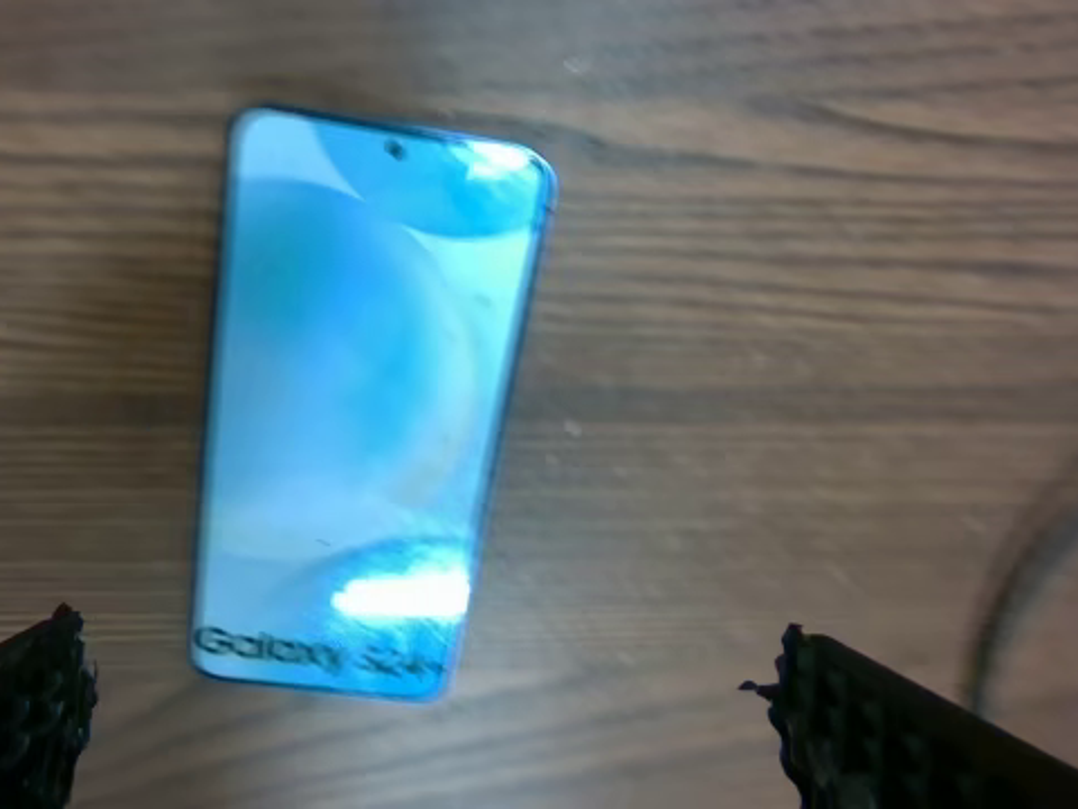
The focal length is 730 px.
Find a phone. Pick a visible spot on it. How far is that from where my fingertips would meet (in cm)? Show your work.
Where the fingertips would meet: at (432, 664), depth ≈ 9.5 cm
Phone: at (385, 214), depth ≈ 17.1 cm
Ahead = object depth - fingertip depth = 17.1 - 9.5 = 7.6 cm
Right of the fingertips ≈ -1.2 cm
Down from the fingertips ≈ -7.8 cm
Total distance = sqrt(ahead^2 + right^2 + down^2) = sqrt(7.6^2 + (-1.2)^2 + (-7.8)^2) = 11.0 cm
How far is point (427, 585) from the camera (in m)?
0.204
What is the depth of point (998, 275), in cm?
19.2
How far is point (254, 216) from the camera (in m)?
0.170
